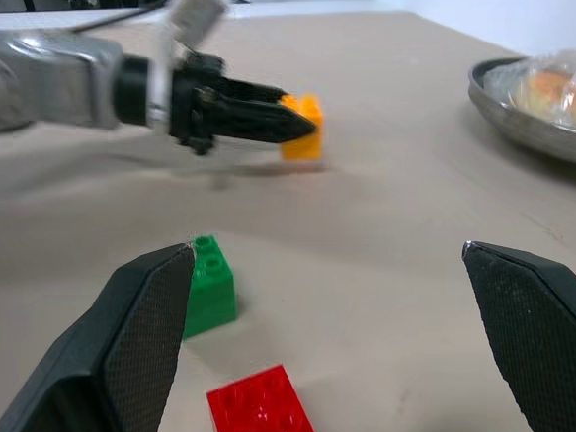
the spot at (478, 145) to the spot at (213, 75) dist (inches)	10.1
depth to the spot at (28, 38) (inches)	9.4
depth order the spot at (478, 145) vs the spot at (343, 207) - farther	spot at (478, 145)
